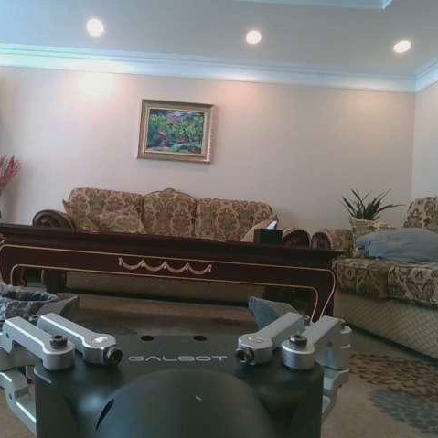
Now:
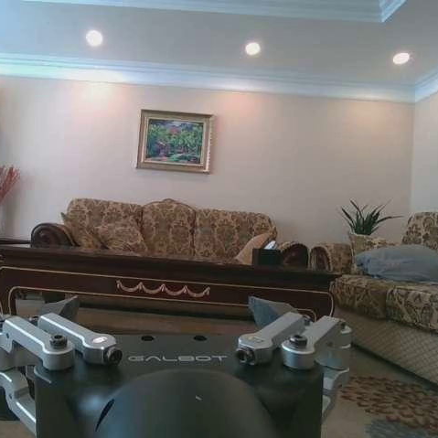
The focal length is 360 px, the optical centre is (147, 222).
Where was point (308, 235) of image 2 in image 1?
[309, 222]
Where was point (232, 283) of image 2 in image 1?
[234, 261]
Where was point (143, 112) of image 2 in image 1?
[143, 102]
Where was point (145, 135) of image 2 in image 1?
[146, 125]
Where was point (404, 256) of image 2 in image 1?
[405, 238]
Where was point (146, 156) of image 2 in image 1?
[147, 146]
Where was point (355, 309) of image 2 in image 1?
[356, 291]
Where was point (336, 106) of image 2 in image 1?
[336, 96]
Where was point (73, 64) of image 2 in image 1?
[74, 54]
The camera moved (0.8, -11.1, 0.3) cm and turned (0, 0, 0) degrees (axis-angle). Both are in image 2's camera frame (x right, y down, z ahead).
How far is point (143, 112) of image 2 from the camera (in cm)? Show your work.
Match in image 1: (143, 102)
Lens distortion: small
Without the rotation = (143, 102) rotated by (0, 0, 0) degrees = (143, 102)
Shift in y = 102 - 112 = -10 px
Pixels from centre = 102 - 222 = -120 px
Depth = (focal length · move down - pixels from centre · move ahead) / shift = (360 · (-11.1) - (-120) · 0.3) / (-10) = (-3996 - (-36)) / (-10) = -3960 / (-10) = 396.0 cm
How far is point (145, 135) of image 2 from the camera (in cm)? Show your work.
Match in image 1: (146, 125)
Lens distortion: small
Without the rotation = (146, 125) rotated by (0, 0, 0) degrees = (146, 125)
Shift in y = 125 - 135 = -10 px
Pixels from centre = 125 - 222 = -97 px
Depth = (focal length · move down - pixels from centre · move ahead) / shift = (360 · (-11.1) - (-97) · 0.3) / (-10) = (-3996 - (-29.1)) / (-10) = -3966.9 / (-10) = 396.7 cm
